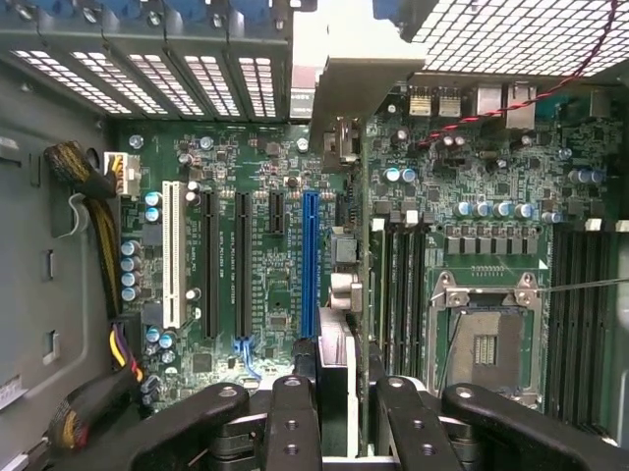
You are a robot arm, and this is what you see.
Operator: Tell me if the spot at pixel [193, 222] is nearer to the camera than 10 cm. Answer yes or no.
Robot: No
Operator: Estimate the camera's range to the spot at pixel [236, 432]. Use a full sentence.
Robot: In camera coordinates, the spot at pixel [236, 432] has a depth of 9.5 cm.
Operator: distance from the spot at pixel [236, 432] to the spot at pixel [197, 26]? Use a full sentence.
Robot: The spot at pixel [197, 26] lies at a distance from the spot at pixel [236, 432] of about 12.5 cm.
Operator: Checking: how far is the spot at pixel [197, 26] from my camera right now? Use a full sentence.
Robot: The spot at pixel [197, 26] has a depth from the camera of 12.8 cm.
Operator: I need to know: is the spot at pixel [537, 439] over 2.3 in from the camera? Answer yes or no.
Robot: Yes
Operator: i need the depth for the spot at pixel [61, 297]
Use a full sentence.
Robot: From where the picture was taken, the spot at pixel [61, 297] is about 18.8 cm away.
